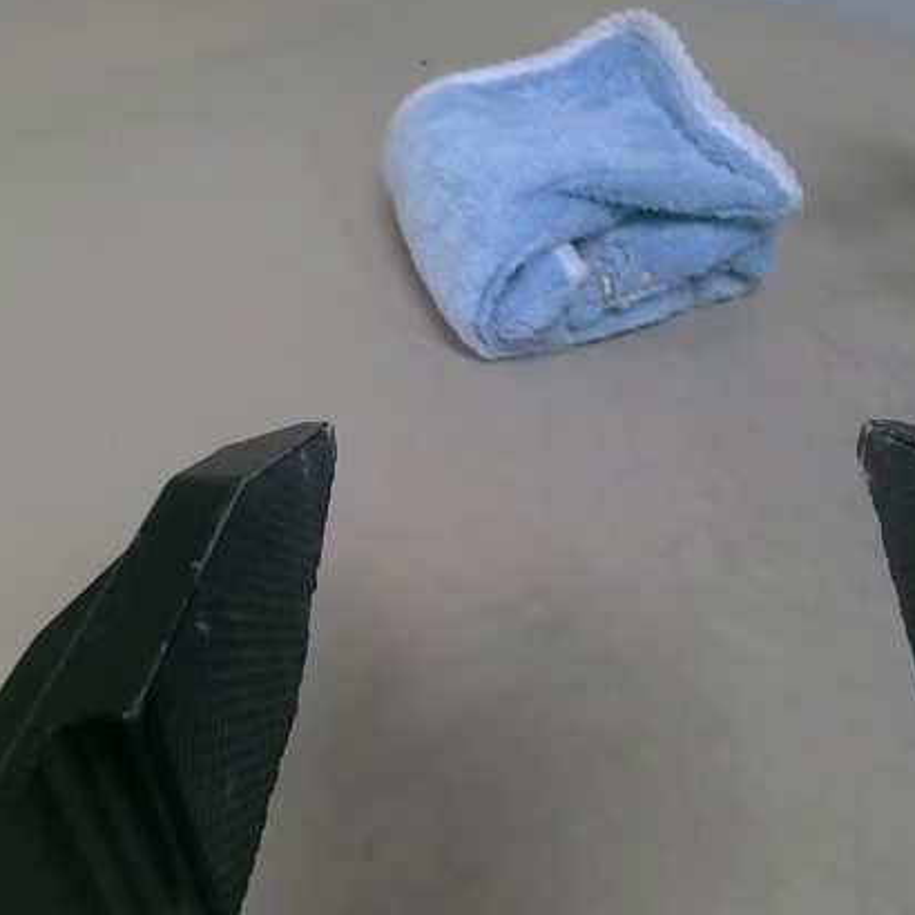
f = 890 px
The true width of the towel is 11.8cm.
